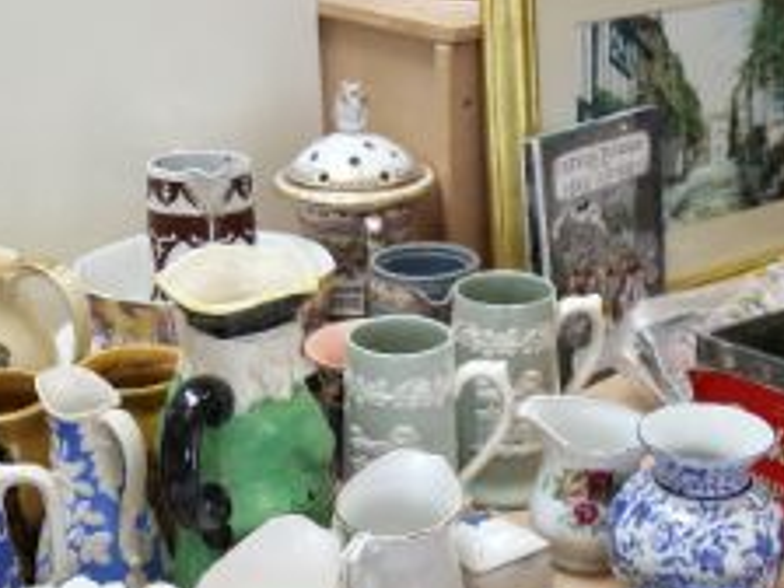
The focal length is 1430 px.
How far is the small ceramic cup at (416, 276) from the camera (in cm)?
114.2
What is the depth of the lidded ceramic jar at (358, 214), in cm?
119.5
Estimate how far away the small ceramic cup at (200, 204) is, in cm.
110.9
